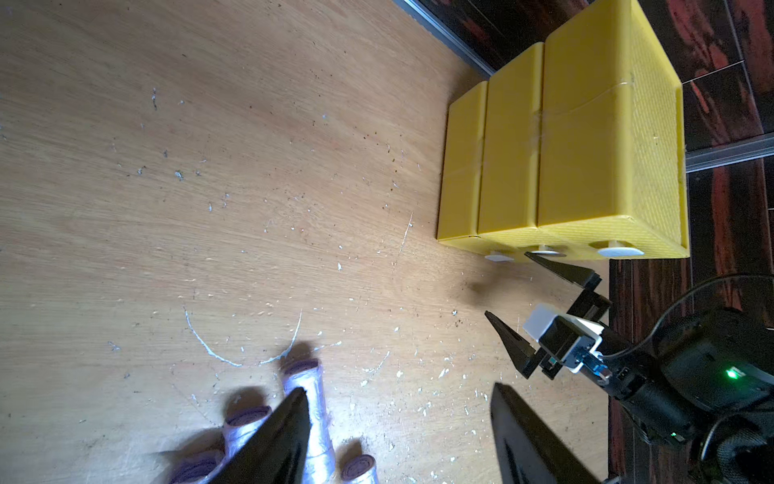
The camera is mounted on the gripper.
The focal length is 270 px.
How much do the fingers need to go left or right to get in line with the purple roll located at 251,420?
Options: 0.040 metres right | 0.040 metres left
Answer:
0.040 metres left
